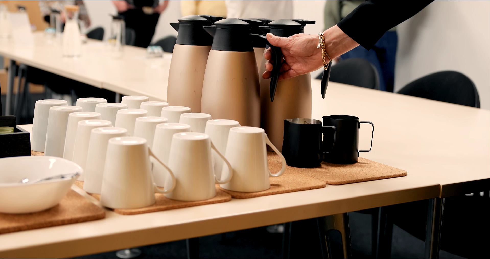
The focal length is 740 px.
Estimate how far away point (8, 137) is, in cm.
125.8
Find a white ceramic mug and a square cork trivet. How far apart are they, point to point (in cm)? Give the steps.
White ceramic mug: at (130, 174), depth ≈ 110.9 cm
Square cork trivet: at (166, 202), depth ≈ 115.0 cm
Difference in the image plane ≈ 6.8 cm
Depth difference = 115.0 - 110.9 = 4.1 cm
Distance = √(difference in the image plane² + depth difference²) = √(6.8² + 4.1²) = 7.9 cm
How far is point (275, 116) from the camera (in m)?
1.46
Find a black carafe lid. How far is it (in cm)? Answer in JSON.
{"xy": [286, 27], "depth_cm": 143.6}
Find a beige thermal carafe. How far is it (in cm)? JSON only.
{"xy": [286, 89], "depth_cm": 145.2}
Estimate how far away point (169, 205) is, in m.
1.14
